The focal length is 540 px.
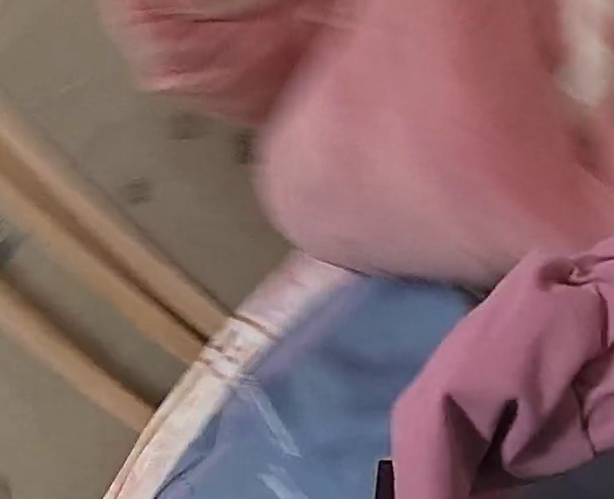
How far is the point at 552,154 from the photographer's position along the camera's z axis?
0.317 m

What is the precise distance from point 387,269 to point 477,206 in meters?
0.154

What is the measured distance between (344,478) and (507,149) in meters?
0.269

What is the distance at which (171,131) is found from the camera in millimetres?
941

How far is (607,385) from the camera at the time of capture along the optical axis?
0.267 feet

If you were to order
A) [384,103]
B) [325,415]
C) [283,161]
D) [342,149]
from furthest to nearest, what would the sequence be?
1. [283,161]
2. [325,415]
3. [342,149]
4. [384,103]

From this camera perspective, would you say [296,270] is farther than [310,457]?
Yes

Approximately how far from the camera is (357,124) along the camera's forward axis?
405 mm

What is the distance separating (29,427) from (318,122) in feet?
2.588

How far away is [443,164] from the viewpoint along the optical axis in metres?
0.339

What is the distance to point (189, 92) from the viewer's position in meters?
0.528

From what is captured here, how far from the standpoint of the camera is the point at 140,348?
0.954m

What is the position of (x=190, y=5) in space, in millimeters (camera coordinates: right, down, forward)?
(-120, -234, 469)

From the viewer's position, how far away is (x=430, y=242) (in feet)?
1.222

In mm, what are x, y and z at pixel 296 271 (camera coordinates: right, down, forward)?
(-19, 38, 925)

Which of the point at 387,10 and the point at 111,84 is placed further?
the point at 111,84

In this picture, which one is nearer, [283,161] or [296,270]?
[283,161]

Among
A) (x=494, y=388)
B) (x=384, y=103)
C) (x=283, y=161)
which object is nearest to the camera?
(x=494, y=388)

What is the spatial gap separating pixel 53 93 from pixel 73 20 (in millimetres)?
145

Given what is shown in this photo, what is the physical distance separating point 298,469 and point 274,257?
22.76 inches

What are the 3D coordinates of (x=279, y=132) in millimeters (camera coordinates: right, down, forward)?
(-31, -121, 549)

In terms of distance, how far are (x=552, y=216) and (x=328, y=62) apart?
0.829 ft

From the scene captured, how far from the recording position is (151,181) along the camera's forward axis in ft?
3.057
